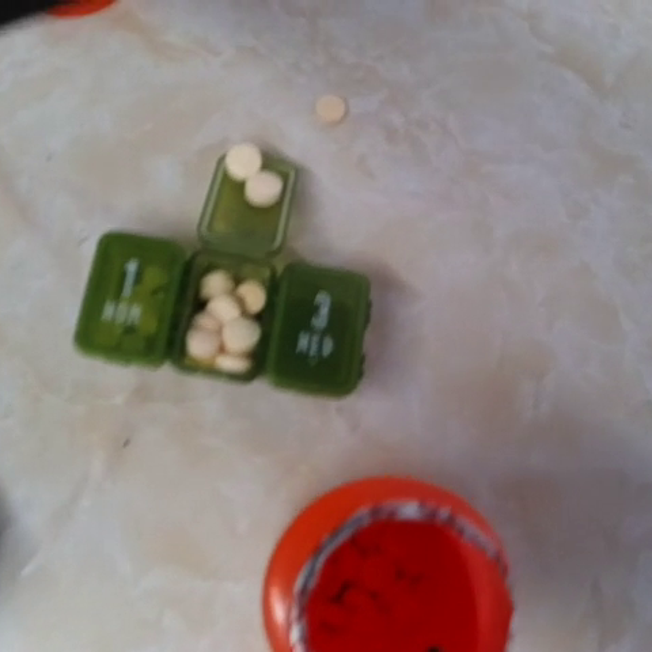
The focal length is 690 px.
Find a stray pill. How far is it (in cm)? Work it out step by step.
Position in the image: (265, 186)
Edges: (245, 188), (283, 188)
Span in the image = 283 - 245 = 38 px
Real span ≈ 1.3 cm
Distance from the camera = focal length · real span / span in the image = 690 · 1.3 / 38 = 23.6 cm
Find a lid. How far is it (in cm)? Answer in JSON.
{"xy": [135, 277], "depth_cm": 20.6}
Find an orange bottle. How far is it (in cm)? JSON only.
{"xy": [389, 564], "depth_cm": 12.1}
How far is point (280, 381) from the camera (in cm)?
20.4
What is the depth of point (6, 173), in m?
0.236
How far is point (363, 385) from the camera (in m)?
0.234
